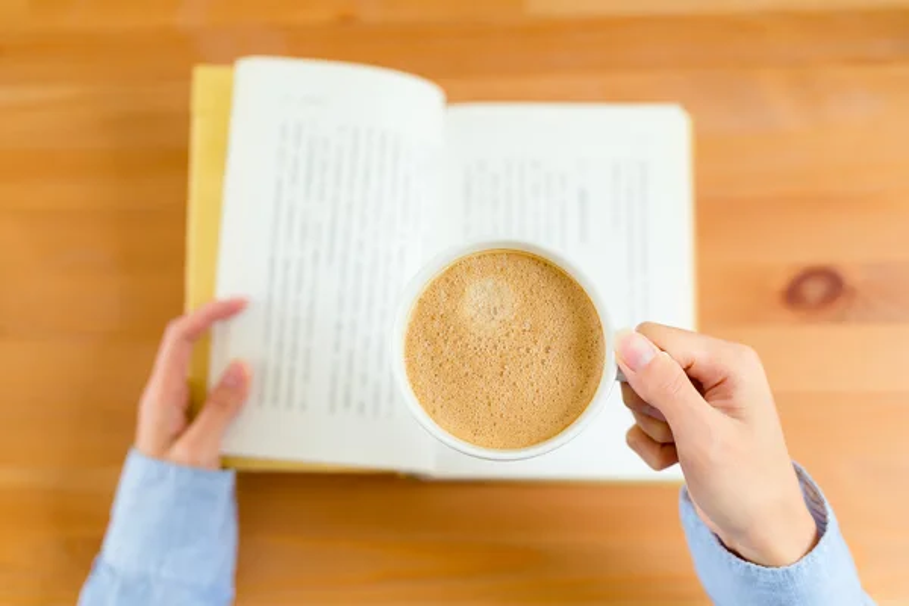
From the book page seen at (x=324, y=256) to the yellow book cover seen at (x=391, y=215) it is 1.6 inches.
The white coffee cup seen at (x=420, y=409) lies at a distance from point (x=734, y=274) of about 8.6 inches.
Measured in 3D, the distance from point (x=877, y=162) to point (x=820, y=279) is 2.7 inches.
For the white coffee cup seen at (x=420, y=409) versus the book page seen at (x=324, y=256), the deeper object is the book page.
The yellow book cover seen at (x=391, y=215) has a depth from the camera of 22.2 inches.
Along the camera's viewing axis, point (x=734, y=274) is 22.6 inches out.
